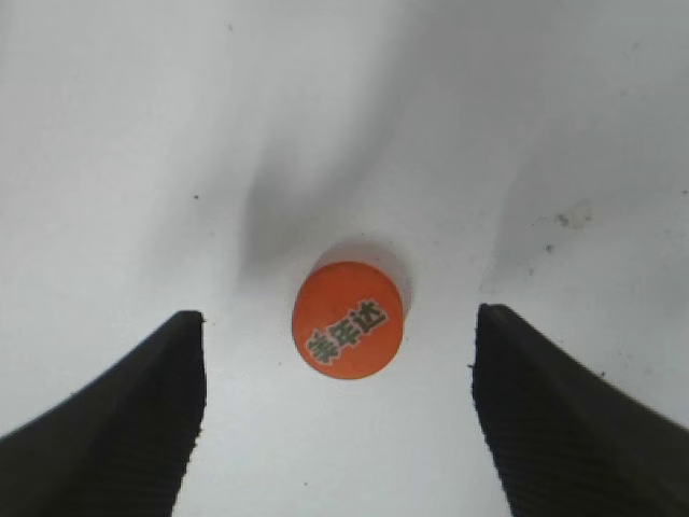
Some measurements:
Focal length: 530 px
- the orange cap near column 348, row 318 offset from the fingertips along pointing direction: 0.7 cm.
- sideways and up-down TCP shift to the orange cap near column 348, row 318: 0.2 cm right, 0.4 cm up.
